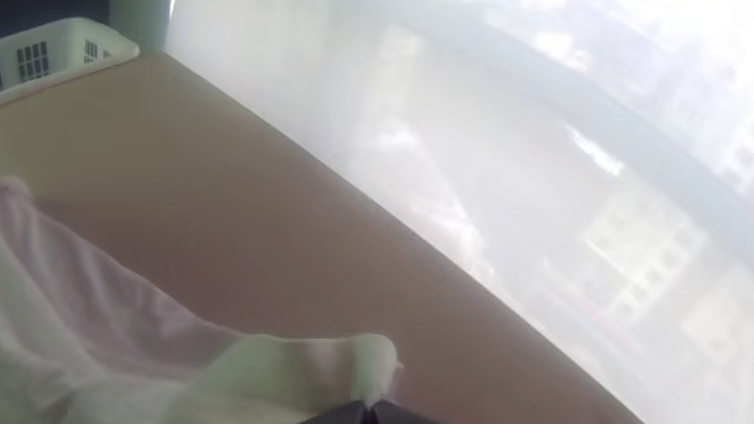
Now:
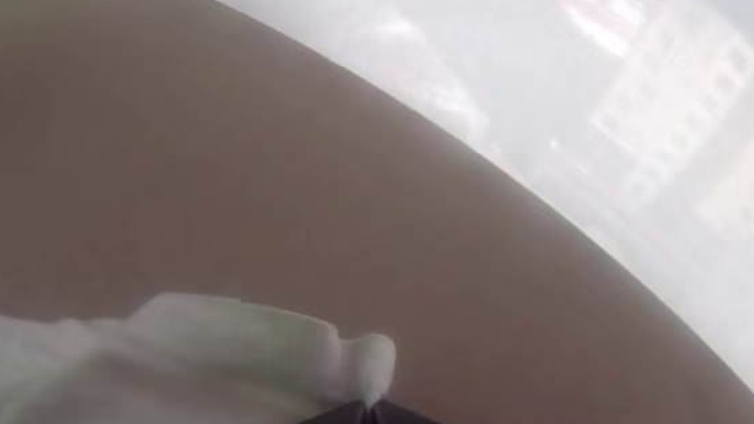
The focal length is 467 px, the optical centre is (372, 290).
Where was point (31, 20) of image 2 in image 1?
[189, 143]
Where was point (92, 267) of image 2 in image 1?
[285, 320]
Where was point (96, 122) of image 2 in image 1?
[268, 238]
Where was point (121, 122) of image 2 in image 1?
[285, 242]
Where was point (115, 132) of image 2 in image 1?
[283, 247]
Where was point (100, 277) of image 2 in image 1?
[291, 325]
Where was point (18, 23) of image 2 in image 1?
[178, 142]
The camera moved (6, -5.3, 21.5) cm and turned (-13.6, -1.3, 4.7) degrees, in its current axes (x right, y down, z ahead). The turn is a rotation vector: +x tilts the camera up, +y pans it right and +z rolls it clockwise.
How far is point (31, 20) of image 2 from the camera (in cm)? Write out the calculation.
In image 1: (189, 143)
Lens distortion: too large to triangulate
Estimated depth ≈ 27.5 cm
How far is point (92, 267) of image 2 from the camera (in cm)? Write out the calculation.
In image 1: (285, 320)
Lens distortion: too large to triangulate
Estimated depth ≈ 18.6 cm
